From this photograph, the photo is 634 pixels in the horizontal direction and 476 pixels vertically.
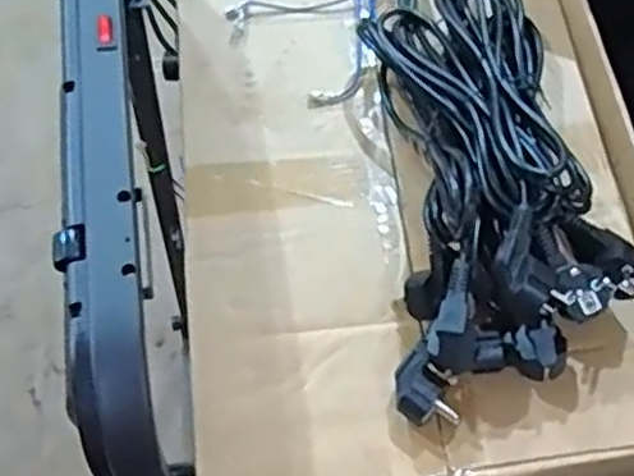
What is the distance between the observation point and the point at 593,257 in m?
0.549

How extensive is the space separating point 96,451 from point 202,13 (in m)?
0.416

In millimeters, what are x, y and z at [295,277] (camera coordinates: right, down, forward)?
(-16, 30, 624)

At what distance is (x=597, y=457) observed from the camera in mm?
540

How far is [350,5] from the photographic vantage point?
73.4 cm

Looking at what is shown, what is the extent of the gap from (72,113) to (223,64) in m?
0.201

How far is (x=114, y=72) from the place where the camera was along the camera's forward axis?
54.9 cm

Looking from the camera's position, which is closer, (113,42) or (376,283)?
(113,42)

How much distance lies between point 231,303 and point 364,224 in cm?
12.5

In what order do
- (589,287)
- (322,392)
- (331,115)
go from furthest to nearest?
1. (331,115)
2. (322,392)
3. (589,287)

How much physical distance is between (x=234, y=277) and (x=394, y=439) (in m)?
0.173

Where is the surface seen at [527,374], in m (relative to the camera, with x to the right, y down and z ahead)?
(0.147, 0.095, 0.558)

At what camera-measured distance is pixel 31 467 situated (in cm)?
152.1

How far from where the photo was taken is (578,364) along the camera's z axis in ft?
1.851

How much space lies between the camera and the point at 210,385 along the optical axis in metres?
0.581

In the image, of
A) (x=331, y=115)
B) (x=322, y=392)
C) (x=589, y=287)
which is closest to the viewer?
(x=589, y=287)

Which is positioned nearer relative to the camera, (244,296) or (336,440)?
(336,440)

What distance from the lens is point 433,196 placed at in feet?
1.927

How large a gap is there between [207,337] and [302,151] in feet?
0.577

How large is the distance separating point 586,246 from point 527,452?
0.147m

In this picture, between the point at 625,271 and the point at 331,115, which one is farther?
the point at 331,115

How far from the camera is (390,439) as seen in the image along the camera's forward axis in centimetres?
55.6

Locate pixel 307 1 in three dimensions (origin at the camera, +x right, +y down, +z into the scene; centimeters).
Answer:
(-0.9, -21.7, 74.8)
